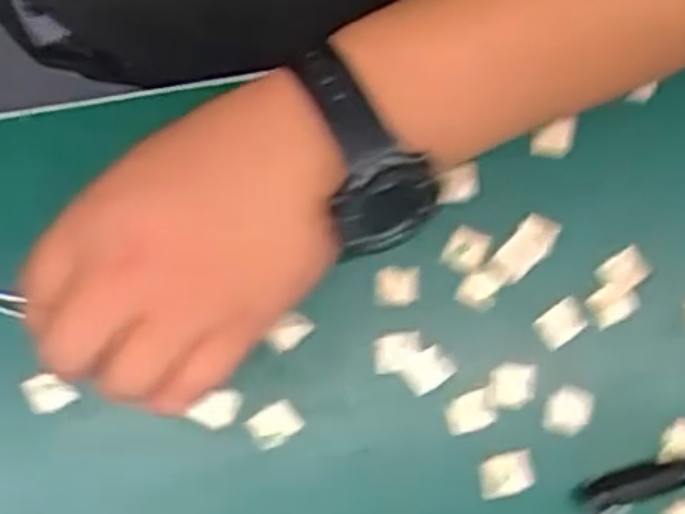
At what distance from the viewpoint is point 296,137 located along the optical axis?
32.9 cm

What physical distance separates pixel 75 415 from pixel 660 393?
25.7 cm

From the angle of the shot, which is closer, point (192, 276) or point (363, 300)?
point (192, 276)

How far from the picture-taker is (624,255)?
41.6 cm

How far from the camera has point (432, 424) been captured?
40.6cm

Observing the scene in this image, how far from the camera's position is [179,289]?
32.5cm

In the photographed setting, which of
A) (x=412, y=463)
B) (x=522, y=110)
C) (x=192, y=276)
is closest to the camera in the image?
(x=192, y=276)

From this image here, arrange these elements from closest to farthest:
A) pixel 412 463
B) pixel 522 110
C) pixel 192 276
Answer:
pixel 192 276, pixel 522 110, pixel 412 463

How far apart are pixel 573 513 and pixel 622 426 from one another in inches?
1.70

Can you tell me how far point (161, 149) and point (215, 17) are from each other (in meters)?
0.091

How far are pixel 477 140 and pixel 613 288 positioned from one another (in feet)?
0.343

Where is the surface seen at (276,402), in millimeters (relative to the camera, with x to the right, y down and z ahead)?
(-29, 63, 400)

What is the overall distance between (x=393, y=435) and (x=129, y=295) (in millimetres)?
143

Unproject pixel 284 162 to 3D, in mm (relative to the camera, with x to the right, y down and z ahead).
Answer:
(-21, -34, 328)

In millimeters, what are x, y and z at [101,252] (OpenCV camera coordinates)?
(-87, -2, 327)

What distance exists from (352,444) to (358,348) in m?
0.043

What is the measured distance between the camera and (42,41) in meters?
0.542

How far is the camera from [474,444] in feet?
1.334

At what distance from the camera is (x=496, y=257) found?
1.367 ft

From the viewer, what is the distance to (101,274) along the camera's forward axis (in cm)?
32.7

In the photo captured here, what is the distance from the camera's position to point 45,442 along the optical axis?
0.399 meters

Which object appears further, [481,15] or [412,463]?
[412,463]
